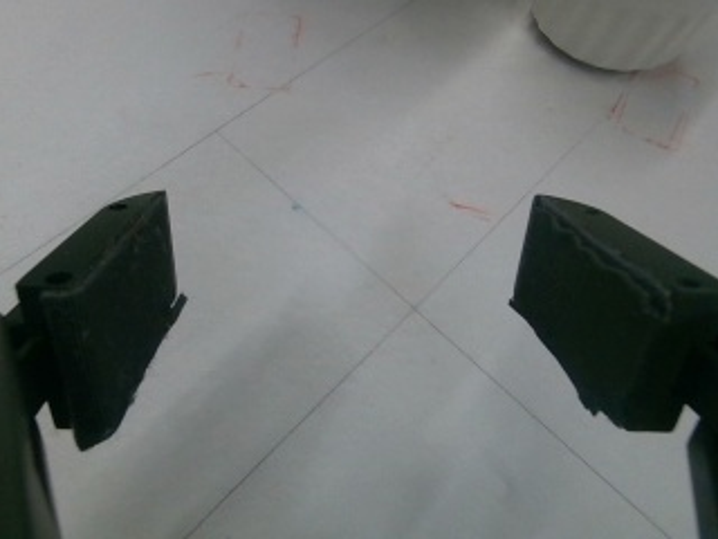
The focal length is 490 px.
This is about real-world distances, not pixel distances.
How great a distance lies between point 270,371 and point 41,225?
87 millimetres

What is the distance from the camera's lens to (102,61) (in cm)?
17.7

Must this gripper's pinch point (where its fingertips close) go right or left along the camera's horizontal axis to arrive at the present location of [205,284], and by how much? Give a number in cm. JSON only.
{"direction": "left", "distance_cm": 4.1}

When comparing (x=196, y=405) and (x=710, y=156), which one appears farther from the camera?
(x=710, y=156)

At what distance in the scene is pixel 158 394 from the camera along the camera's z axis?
0.126m

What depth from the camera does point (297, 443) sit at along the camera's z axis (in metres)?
0.126

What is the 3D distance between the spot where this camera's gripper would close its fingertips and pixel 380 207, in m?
0.058

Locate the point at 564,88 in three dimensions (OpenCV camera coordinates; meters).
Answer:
(0.079, -0.071, 0.197)

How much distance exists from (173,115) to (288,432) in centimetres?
11.7

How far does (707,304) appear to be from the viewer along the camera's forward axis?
7.2 cm

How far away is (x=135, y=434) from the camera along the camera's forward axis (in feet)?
0.397

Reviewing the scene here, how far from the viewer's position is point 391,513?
12.1 centimetres

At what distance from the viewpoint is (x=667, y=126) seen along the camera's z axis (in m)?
0.192

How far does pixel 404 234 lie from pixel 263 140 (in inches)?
2.36

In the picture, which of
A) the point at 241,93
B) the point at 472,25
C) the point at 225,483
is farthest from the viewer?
the point at 472,25

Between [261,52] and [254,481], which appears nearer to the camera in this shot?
[254,481]

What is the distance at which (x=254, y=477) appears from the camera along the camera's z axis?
120 mm

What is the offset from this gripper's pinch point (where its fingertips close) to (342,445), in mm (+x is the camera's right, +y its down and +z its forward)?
(1, 50, 19)

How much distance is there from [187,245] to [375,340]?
6.5cm

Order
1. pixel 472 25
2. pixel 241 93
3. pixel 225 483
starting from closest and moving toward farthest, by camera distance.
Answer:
pixel 225 483, pixel 241 93, pixel 472 25

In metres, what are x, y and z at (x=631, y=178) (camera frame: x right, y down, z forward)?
(0.095, -0.032, 0.179)

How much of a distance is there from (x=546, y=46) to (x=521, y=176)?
0.236 ft

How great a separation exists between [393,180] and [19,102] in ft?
0.450

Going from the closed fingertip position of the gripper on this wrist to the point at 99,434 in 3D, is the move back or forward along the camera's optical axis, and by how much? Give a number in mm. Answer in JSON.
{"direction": "back", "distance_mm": 32}

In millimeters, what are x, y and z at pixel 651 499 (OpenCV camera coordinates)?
(74, 59, 131)

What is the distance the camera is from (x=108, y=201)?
15.1 cm

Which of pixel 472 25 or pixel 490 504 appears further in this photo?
pixel 472 25
